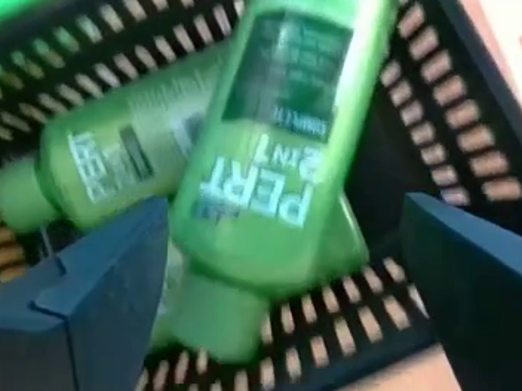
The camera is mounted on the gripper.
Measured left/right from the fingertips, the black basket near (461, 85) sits 41 mm to the right.
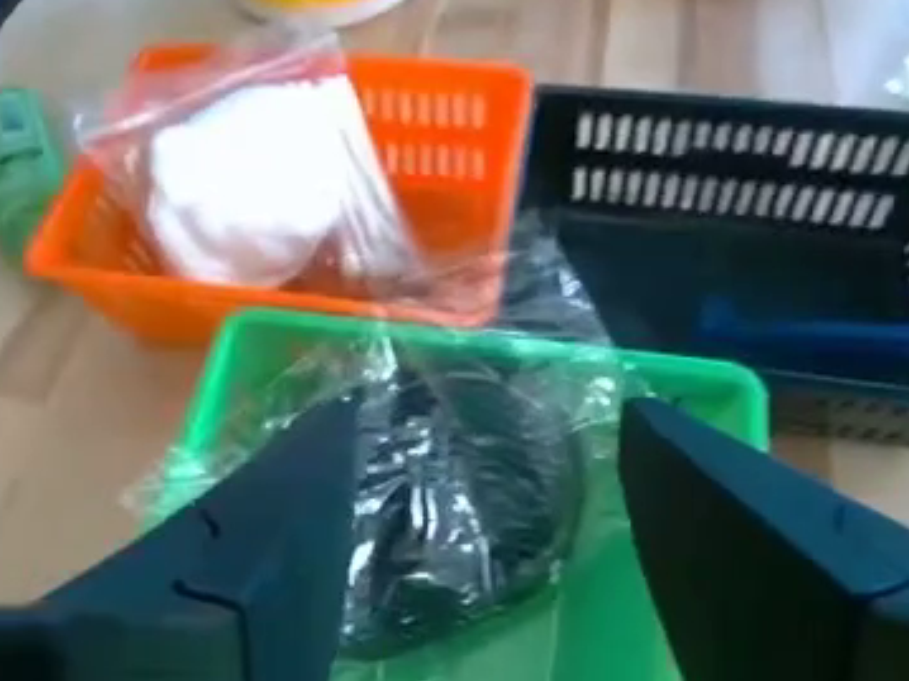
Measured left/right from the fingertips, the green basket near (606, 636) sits 41 mm to the right.
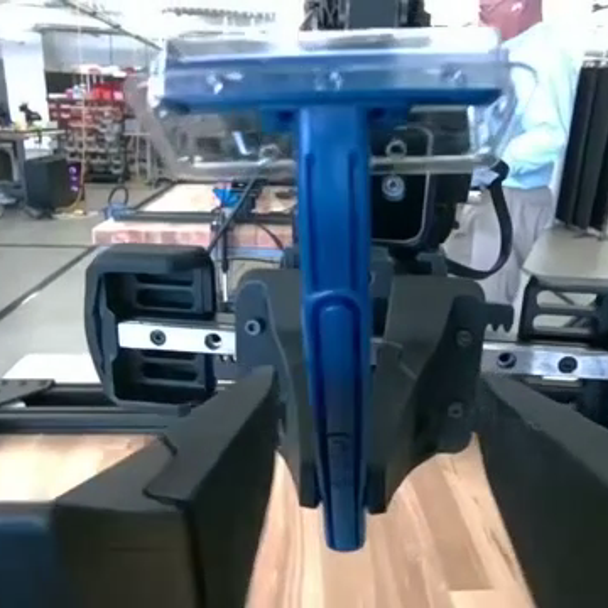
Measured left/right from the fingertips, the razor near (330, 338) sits 10 mm to the left.
